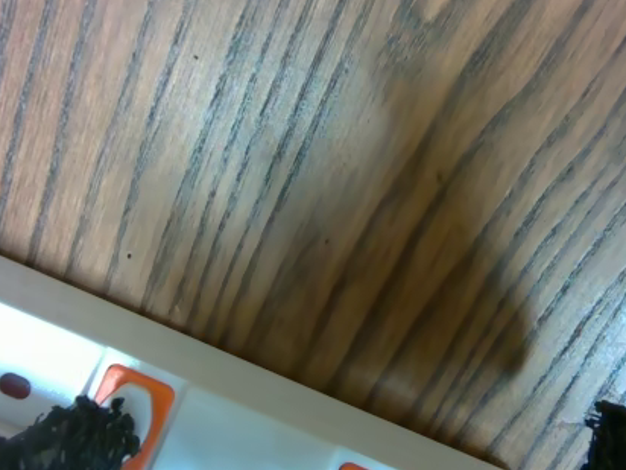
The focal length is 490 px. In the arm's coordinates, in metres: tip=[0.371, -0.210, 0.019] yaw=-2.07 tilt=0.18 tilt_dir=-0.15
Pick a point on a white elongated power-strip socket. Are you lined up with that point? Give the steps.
White elongated power-strip socket: at (266, 457)
Spot straight below the gripper: (365, 365)
Gap right in the picture ≈ -0.019 m
Gap up in the picture ≈ -0.011 m
Picture right, in the arm's axes = (cos(yaw), sin(yaw)) = (cos(-2.07), sin(-2.07)) = (-0.479, -0.878)
Picture up, in the arm's axes = (-sin(yaw), cos(yaw)) = (0.878, -0.479)
Move = gap right × picture right + gap up × picture up = -0.019 × (-0.479, -0.878) + (-0.011) × (0.878, -0.479) = (-0.001, 0.022) m
Goal = tip + move = (0.371, -0.210) + (-0.001, 0.022) = (0.370, -0.188) m
Length of the move = √((-0.001)² + 0.022²) = 0.022 m
Lined up (within 0.02 m)? 0.022 ≥ 0.02, so no
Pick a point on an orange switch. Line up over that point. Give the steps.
Orange switch: at (122, 376)
Spot straight below the gripper: (365, 365)
Gap right in the picture ≈ -0.051 m
Gap up in the picture ≈ 0.005 m (as if seen from straight overhead; perspective puts the point's pixel below the landing spot)
Picture right, in the arm's axes = (cos(yaw), sin(yaw)) = (cos(-2.07), sin(-2.07)) = (-0.479, -0.878)
Picture up, in the arm's axes = (-sin(yaw), cos(yaw)) = (0.878, -0.479)
Move = gap right × picture right + gap up × picture up = -0.051 × (-0.479, -0.878) + 0.005 × (0.878, -0.479) = (0.029, 0.042) m
Goal = tip + move = (0.371, -0.210) + (0.029, 0.042) = (0.400, -0.168) m
Length of the move = √(0.029² + 0.042²) = 0.051 m
Lined up to begin with (within 0.02 m)? 0.051 ≥ 0.02, so no
